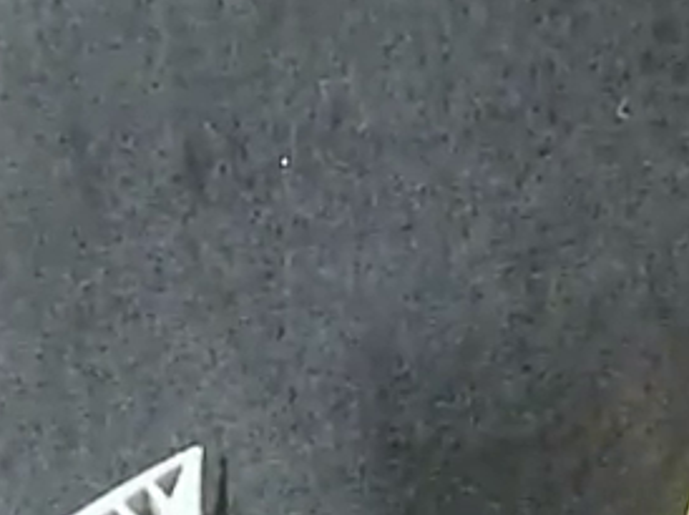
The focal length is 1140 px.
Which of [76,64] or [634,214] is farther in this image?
[76,64]

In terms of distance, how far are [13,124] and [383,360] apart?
64 millimetres

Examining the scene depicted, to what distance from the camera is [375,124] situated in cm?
14.9

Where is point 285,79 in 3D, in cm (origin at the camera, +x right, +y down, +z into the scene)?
(-0.8, -2.4, 15.3)

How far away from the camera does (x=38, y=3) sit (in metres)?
0.164

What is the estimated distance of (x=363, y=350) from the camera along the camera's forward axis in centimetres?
14.5

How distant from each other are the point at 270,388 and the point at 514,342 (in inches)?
1.24

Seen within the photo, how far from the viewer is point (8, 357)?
157mm

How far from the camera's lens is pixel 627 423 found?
136mm

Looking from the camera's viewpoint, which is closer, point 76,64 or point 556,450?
point 556,450

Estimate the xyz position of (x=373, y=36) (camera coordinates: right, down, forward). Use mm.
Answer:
(4, -29, 151)

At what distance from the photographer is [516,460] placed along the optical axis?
139 mm

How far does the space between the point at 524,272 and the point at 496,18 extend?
33 mm

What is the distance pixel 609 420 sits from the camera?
137mm

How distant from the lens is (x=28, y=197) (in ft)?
0.524

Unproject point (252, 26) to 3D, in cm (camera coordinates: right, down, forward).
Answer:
(-1.2, -3.1, 15.6)

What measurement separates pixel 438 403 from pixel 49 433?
5.4cm

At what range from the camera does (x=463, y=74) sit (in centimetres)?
14.8

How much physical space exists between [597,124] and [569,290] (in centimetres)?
2.1

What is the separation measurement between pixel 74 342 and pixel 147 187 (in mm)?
24
